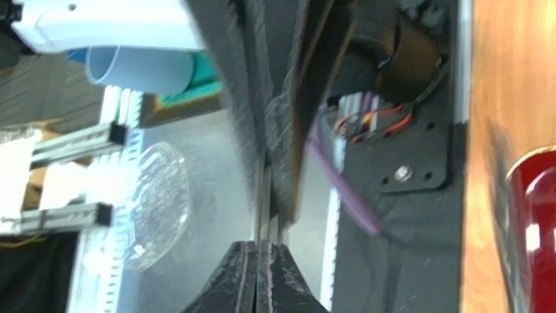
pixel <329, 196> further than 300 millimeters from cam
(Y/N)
Y
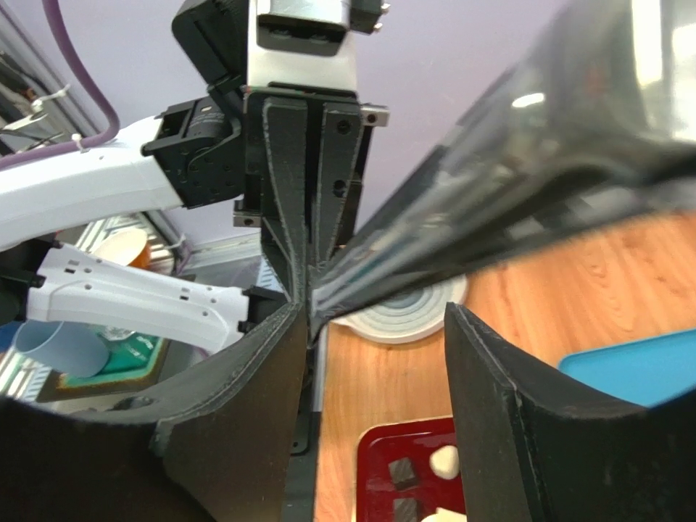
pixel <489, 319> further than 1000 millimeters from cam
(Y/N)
N
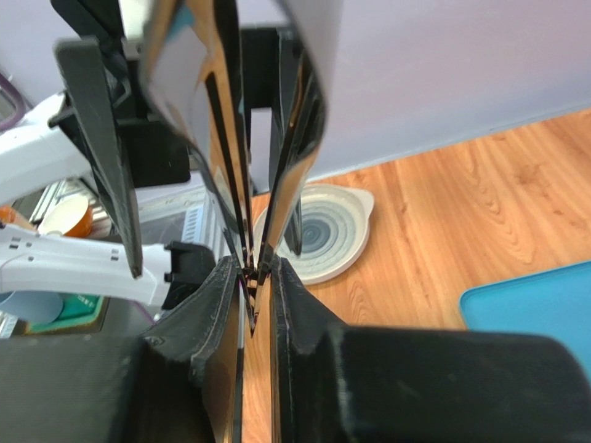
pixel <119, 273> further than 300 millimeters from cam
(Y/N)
Y
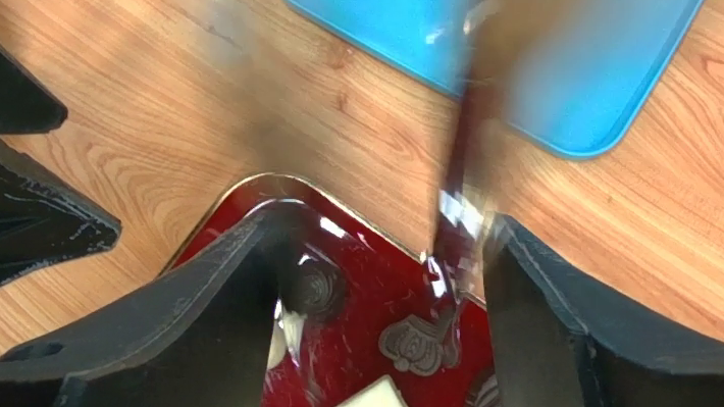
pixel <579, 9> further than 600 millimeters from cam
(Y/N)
N
